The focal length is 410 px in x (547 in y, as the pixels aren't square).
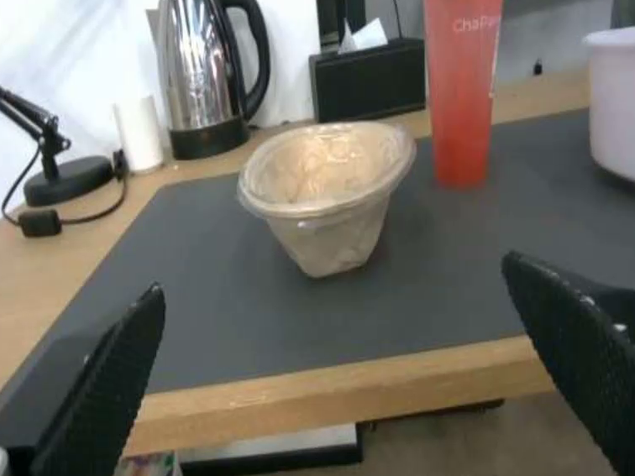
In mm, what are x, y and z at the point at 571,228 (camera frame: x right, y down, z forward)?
(214, -6, 353)

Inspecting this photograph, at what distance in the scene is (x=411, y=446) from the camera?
130.6cm

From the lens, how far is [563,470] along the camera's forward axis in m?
1.197

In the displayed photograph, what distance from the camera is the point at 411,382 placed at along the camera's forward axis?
24.4 centimetres

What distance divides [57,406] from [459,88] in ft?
1.378

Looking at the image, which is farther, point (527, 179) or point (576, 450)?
point (576, 450)

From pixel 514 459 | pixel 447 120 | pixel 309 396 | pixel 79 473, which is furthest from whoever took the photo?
pixel 514 459

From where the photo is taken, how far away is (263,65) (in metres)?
0.777

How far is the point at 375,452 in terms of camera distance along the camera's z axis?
4.281 ft

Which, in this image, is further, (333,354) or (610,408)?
(333,354)

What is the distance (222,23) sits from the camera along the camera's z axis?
0.727 meters

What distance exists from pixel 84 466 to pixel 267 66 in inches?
29.89

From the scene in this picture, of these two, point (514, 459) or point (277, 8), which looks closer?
point (277, 8)

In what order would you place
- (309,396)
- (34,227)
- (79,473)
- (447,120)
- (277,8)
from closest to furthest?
(79,473) < (309,396) < (447,120) < (34,227) < (277,8)

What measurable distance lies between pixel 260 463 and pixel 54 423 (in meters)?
1.351

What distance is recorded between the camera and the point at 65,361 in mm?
81

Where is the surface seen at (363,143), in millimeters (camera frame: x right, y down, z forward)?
(49, -74, 431)

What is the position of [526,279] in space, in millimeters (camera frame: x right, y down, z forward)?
(57, 9, 113)

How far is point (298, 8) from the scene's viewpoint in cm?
81.7

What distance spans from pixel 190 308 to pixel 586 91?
722 mm

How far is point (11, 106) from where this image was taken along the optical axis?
2.142ft

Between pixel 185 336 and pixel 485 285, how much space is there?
8.90 inches

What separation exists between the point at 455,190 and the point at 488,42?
0.378 ft
